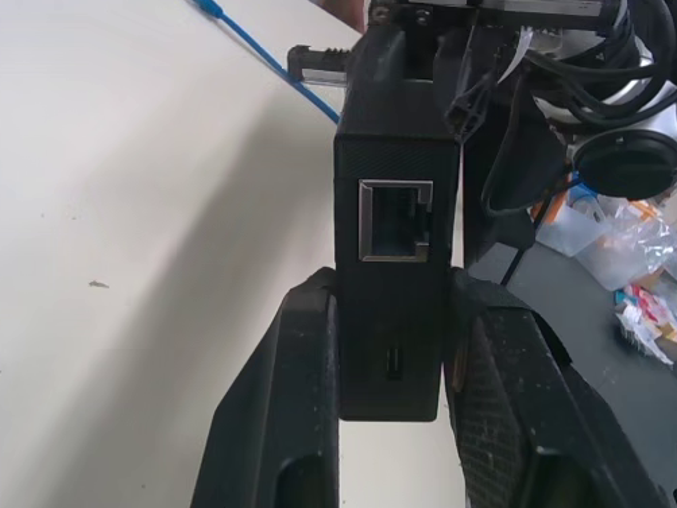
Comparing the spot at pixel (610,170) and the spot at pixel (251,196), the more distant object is the spot at pixel (610,170).
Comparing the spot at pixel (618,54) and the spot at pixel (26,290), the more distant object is the spot at pixel (618,54).
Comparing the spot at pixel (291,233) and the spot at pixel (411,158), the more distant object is the spot at pixel (291,233).
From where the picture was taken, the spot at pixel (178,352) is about 184 mm away.
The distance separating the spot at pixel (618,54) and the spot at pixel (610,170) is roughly 71 mm.
